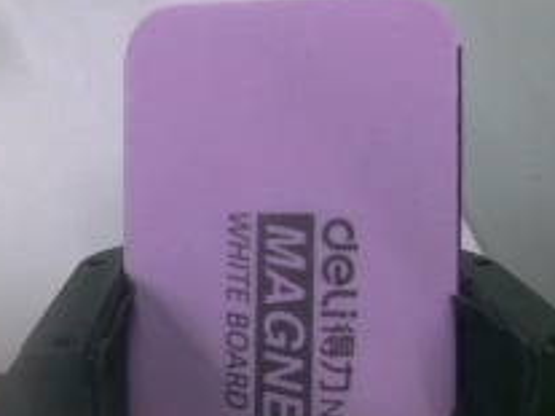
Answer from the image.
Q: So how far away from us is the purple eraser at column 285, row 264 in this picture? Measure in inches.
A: 3.0
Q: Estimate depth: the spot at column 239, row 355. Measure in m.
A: 0.076
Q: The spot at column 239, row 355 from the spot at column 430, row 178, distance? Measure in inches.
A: 1.3
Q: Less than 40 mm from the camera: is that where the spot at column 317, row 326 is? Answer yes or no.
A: No
